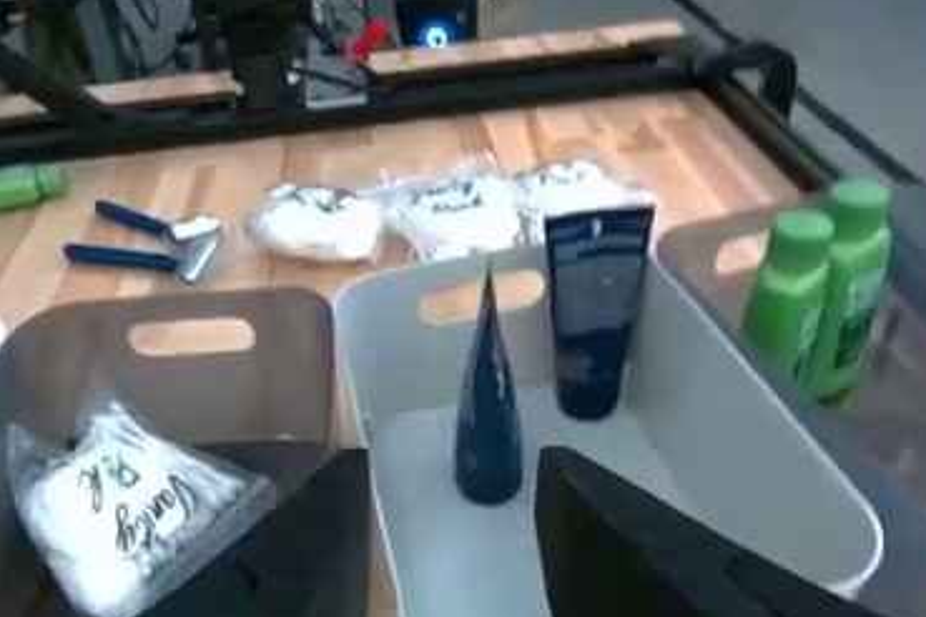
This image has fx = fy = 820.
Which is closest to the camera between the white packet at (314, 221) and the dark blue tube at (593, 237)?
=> Looks like the dark blue tube.
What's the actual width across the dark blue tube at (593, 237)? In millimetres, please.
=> Around 36mm across.
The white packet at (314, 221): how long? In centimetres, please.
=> I make the white packet at (314, 221) about 7.9cm.
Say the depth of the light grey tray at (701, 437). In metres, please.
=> Somewhere near 0.321m.
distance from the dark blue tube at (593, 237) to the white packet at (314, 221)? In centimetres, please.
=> My estimate is 22.1cm.
